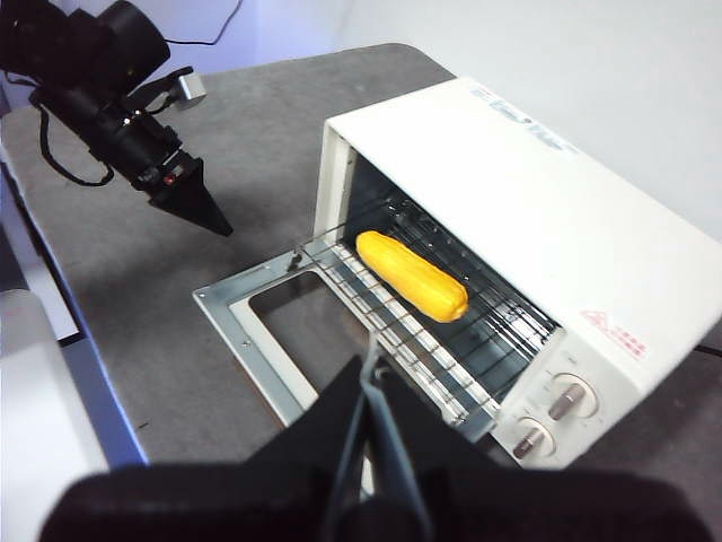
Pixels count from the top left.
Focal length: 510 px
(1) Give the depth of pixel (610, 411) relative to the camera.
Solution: 0.369 m
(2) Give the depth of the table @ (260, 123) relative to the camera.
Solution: 0.816 m
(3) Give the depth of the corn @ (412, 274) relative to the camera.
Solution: 0.501 m
